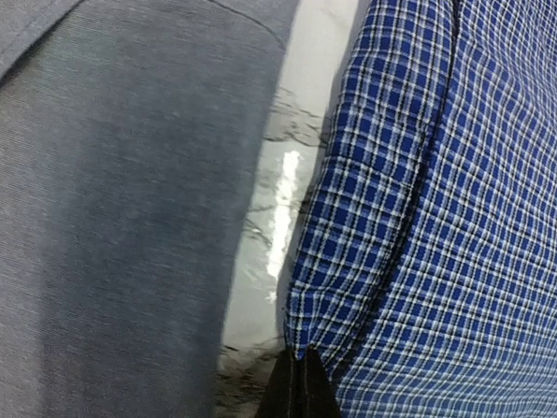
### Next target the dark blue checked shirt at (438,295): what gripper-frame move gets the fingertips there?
Go 5.2 centimetres right, 1.0 centimetres up and 1.9 centimetres forward.

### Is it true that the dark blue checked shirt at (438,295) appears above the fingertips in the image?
Yes.

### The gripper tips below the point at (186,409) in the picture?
No.

